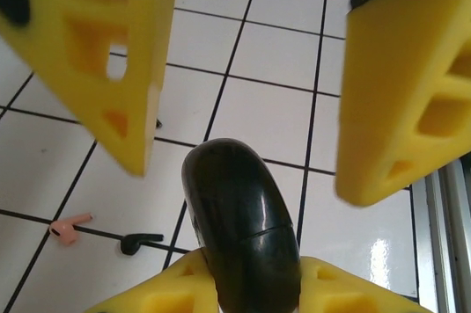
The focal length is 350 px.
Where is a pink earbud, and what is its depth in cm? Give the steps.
Location: (62, 228)
Opposite edges: (69, 218), (75, 241)
Size in the image = sqrt((75 - 69)^2 + (241 - 218)^2) = 24 px
Real size: about 1.9 cm
Depth = focal length * real size / size in the image = 350 * 1.9 / 24 = 27.7 cm
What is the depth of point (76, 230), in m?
0.280
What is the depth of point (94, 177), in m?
0.308
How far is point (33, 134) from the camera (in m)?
0.327
